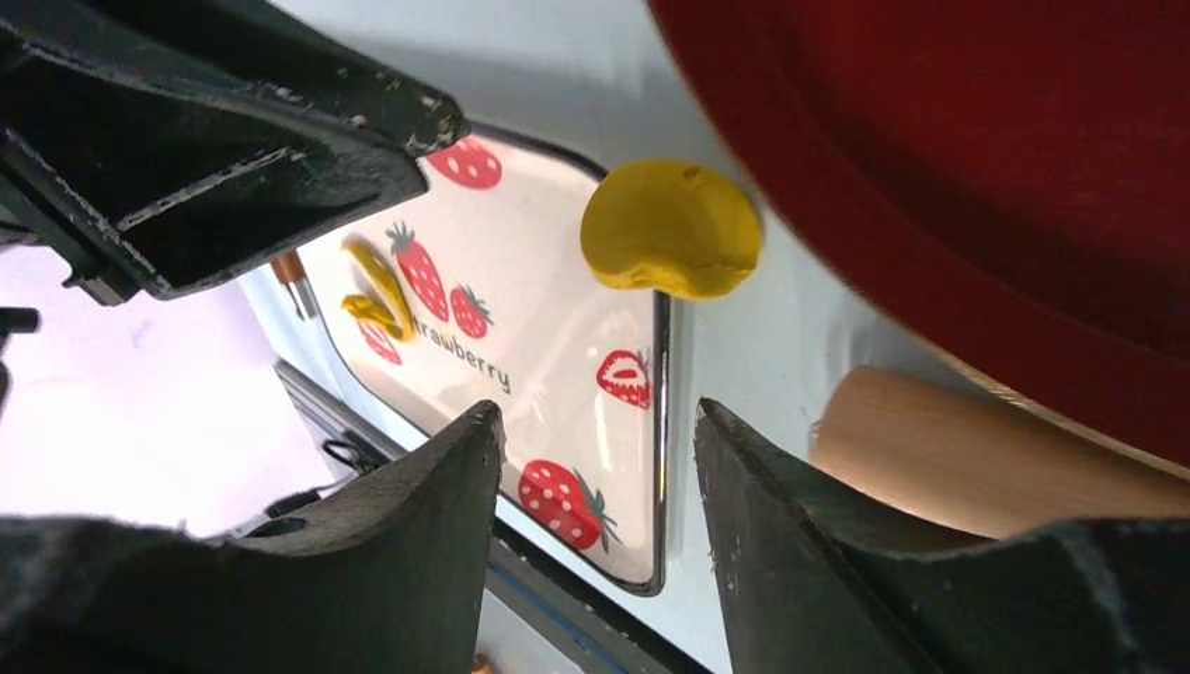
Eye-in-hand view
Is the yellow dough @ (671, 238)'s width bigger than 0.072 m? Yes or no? no
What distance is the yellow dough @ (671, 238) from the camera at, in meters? 0.18 m
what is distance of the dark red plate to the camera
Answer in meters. 0.14 m
